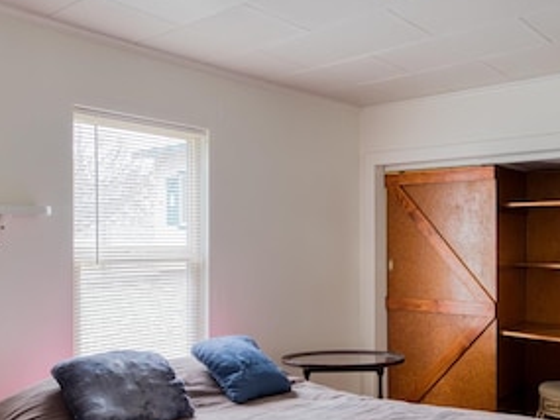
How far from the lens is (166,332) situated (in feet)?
11.2

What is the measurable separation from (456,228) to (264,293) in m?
1.37

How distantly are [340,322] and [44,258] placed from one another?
2108 mm

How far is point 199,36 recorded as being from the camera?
3126mm

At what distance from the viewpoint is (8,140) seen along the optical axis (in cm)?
289

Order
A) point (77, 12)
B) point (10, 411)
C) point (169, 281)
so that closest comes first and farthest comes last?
point (10, 411) → point (77, 12) → point (169, 281)

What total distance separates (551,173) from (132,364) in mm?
3337

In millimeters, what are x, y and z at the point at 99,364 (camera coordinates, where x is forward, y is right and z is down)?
(2648, -743, 659)

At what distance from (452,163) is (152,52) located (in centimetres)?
200

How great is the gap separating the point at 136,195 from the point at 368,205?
1771mm

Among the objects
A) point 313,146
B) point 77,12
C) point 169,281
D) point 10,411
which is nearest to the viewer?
point 10,411

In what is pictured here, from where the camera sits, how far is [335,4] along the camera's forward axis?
264cm

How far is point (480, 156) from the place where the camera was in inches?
151

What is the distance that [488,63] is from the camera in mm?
3344

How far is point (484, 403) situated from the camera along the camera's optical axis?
379cm

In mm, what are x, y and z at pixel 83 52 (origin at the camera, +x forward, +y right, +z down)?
(3160, -909, -741)

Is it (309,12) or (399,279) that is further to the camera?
(399,279)

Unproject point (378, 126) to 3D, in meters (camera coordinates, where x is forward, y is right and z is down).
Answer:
(4.45, 0.74, -0.60)

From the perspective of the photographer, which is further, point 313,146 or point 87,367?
point 313,146

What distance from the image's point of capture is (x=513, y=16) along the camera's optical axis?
8.71 feet

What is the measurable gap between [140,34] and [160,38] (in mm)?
93

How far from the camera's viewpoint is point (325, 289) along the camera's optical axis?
165 inches
